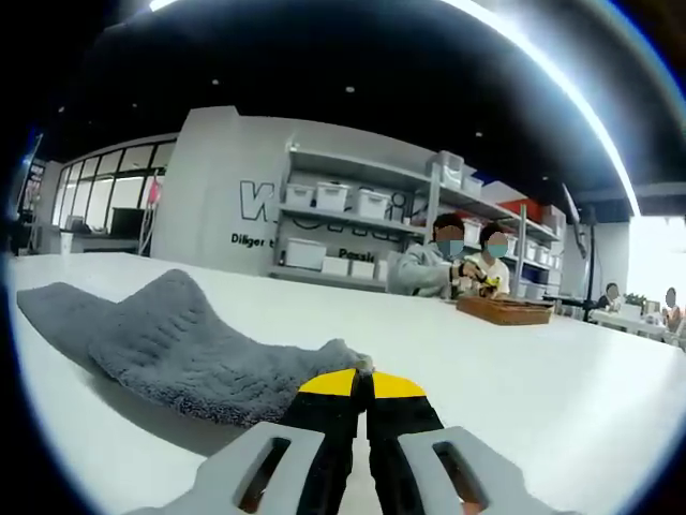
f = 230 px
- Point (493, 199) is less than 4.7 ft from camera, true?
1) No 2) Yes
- 1
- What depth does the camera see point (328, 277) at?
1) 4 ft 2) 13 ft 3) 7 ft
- 3
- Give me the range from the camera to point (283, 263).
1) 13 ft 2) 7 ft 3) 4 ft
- 2
